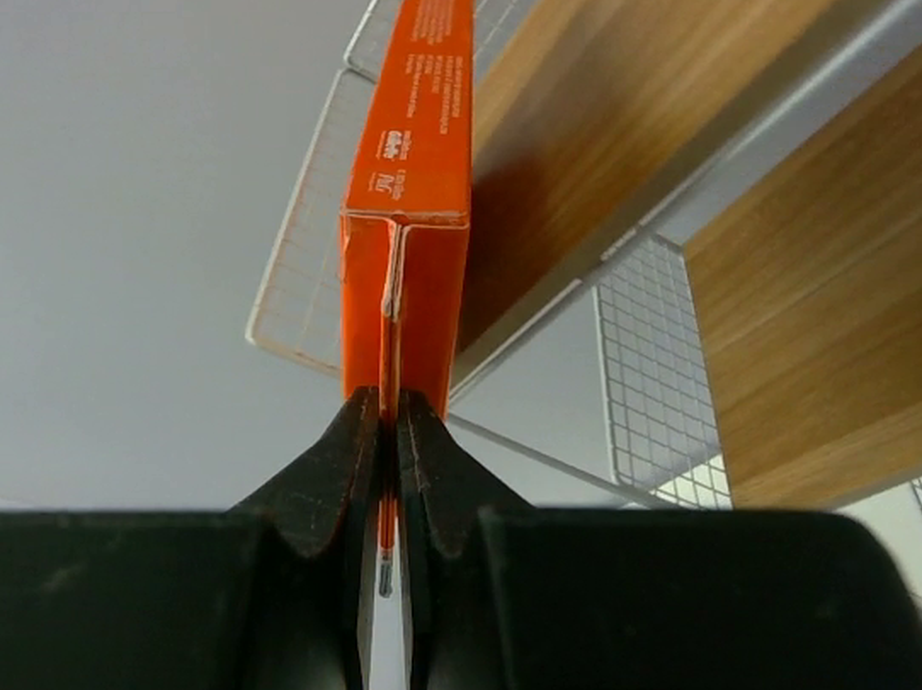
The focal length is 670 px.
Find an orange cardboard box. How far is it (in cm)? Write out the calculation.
Pixel: (407, 196)
Edge pixels: (345, 192), (469, 199)
Size in the image = sqrt((469 - 345)**2 + (199 - 192)**2) = 124 px
Physical size ~ 2.4 cm
Depth = focal length * physical size / size in the image = 670 * 2.4 / 124 = 13.0 cm
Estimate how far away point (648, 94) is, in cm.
18.5
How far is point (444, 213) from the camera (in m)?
0.121
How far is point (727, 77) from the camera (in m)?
0.154
